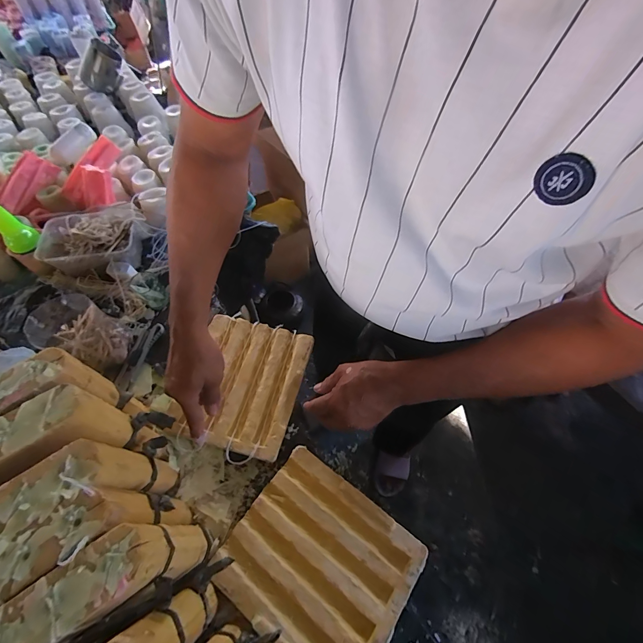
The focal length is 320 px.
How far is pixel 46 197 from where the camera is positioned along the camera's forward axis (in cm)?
71.7

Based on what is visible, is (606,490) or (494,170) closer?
(494,170)

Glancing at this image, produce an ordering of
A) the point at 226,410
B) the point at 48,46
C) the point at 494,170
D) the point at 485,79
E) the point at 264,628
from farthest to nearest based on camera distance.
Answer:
1. the point at 48,46
2. the point at 226,410
3. the point at 264,628
4. the point at 494,170
5. the point at 485,79

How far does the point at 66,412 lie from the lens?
0.315 m

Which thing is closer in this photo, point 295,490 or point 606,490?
point 295,490

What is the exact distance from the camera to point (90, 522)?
266 mm

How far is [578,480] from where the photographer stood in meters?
1.254

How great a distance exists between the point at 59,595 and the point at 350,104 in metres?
0.396

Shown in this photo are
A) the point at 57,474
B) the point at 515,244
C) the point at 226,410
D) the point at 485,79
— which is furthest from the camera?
the point at 226,410

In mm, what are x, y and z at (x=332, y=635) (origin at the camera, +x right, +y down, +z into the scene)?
(12, 353, 364)

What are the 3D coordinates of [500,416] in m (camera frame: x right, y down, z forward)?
(0.714, 0.379, 1.292)

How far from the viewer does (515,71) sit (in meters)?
0.148

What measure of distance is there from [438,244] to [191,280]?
307mm

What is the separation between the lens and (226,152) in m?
0.383

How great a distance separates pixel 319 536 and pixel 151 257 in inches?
23.97

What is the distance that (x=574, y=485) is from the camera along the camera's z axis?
1234mm

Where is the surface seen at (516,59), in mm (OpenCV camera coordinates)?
(88, -118, 145)

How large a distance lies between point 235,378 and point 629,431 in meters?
1.589

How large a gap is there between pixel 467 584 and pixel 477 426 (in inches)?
20.16

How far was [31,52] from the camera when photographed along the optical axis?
1.228m

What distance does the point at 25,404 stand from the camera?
32.0 centimetres

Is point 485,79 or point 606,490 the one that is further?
point 606,490

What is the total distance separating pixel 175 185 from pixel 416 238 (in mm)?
303
